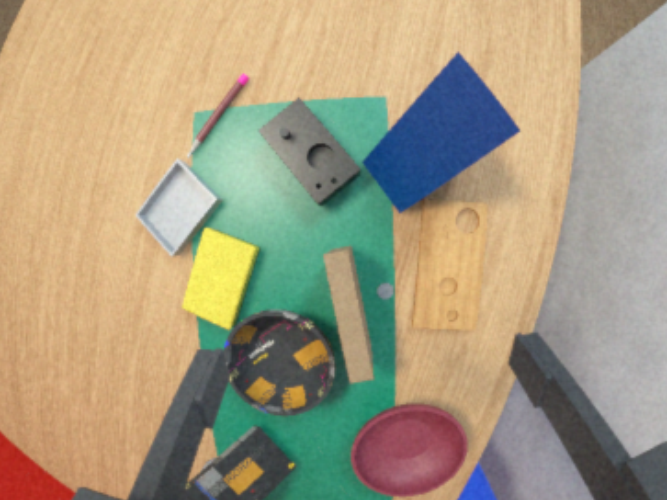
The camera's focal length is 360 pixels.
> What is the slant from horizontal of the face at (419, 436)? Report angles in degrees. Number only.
0
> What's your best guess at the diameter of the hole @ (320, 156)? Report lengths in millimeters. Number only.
30
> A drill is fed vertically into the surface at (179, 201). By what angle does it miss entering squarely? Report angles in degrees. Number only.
0
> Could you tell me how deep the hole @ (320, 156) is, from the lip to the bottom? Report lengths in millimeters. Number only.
16
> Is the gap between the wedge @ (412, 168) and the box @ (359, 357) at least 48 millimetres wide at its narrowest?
yes
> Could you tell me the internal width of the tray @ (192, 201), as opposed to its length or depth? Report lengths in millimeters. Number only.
71
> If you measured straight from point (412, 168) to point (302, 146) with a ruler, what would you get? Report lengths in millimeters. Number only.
121
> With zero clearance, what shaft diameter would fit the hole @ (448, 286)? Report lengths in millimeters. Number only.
22
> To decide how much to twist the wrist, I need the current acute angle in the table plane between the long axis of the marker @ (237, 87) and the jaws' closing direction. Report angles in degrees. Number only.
53
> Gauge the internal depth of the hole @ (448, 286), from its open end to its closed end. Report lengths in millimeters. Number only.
8
